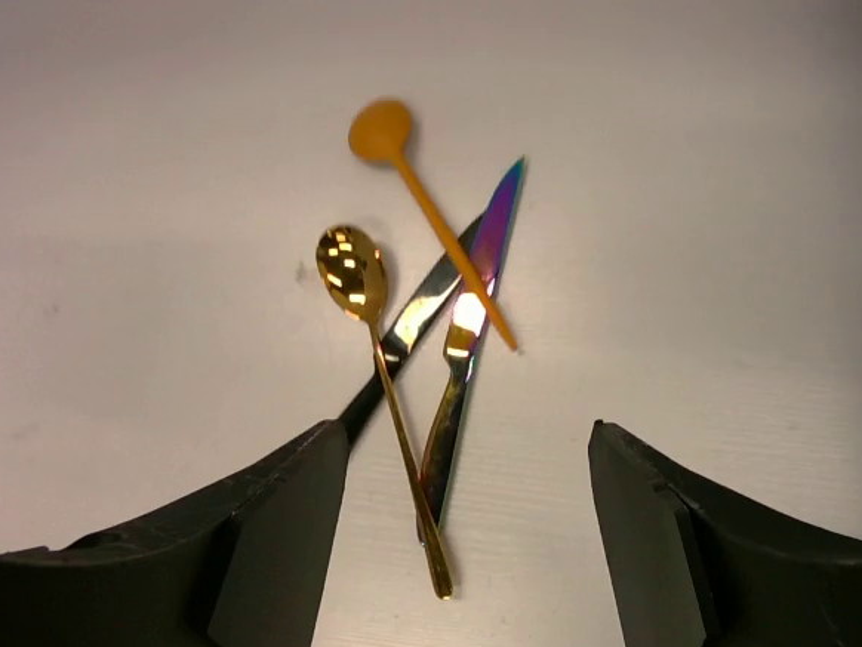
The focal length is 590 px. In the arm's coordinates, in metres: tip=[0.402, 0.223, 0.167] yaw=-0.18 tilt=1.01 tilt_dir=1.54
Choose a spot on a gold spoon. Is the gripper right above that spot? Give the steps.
Gold spoon: at (353, 274)
Going straight down, the gripper lands at: (546, 434)
Error right in the image ≈ -0.100 m
Error up in the image ≈ 0.088 m
Image right, in the arm's axes = (cos(yaw), sin(yaw)) = (cos(-0.18), sin(-0.18)) = (0.984, -0.179)
Image up, in the arm's axes = (-sin(yaw), cos(yaw)) = (0.179, 0.984)
Move = error right × image right + error up × image up = -0.100 × (0.984, -0.179) + 0.088 × (0.179, 0.984) = (-0.083, 0.104) m
Target = tip + move = (0.402, 0.223) + (-0.083, 0.104) = (0.319, 0.327) m
Distance to move = √((-0.083)² + 0.104²) = 0.133 m
Lined up (within 0.02 m)? 0.133 ≥ 0.02, so no
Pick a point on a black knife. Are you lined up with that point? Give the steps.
Black knife: at (413, 316)
Going straight down, the gripper lands at: (546, 434)
Error right in the image ≈ -0.072 m
Error up in the image ≈ 0.067 m
Image right, in the arm's axes = (cos(yaw), sin(yaw)) = (cos(-0.18), sin(-0.18)) = (0.984, -0.179)
Image up, in the arm's axes = (-sin(yaw), cos(yaw)) = (0.179, 0.984)
Move = error right × image right + error up × image up = -0.072 × (0.984, -0.179) + 0.067 × (0.179, 0.984) = (-0.059, 0.079) m
Target = tip + move = (0.402, 0.223) + (-0.059, 0.079) = (0.343, 0.302) m
Distance to move = √((-0.059)² + 0.079²) = 0.099 m
Lined up (within 0.02 m)? 0.099 ≥ 0.02, so no
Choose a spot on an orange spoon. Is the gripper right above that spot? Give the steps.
Orange spoon: at (387, 133)
Going straight down, the gripper lands at: (546, 434)
Error right in the image ≈ -0.086 m
Error up in the image ≈ 0.174 m
Image right, in the arm's axes = (cos(yaw), sin(yaw)) = (cos(-0.18), sin(-0.18)) = (0.984, -0.179)
Image up, in the arm's axes = (-sin(yaw), cos(yaw)) = (0.179, 0.984)
Move = error right × image right + error up × image up = -0.086 × (0.984, -0.179) + 0.174 × (0.179, 0.984) = (-0.053, 0.187) m
Target = tip + move = (0.402, 0.223) + (-0.053, 0.187) = (0.349, 0.410) m
Distance to move = √((-0.053)² + 0.187²) = 0.194 m
Lined up (within 0.02 m)? 0.194 ≥ 0.02, so no
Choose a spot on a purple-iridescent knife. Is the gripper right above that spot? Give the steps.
Purple-iridescent knife: at (486, 258)
Going straight down, the gripper lands at: (546, 434)
Error right in the image ≈ -0.030 m
Error up in the image ≈ 0.096 m
Image right, in the arm's axes = (cos(yaw), sin(yaw)) = (cos(-0.18), sin(-0.18)) = (0.984, -0.179)
Image up, in the arm's axes = (-sin(yaw), cos(yaw)) = (0.179, 0.984)
Move = error right × image right + error up × image up = -0.030 × (0.984, -0.179) + 0.096 × (0.179, 0.984) = (-0.012, 0.100) m
Target = tip + move = (0.402, 0.223) + (-0.012, 0.100) = (0.390, 0.323) m
Distance to move = √((-0.012)² + 0.100²) = 0.101 m
Lined up (within 0.02 m)? 0.101 ≥ 0.02, so no
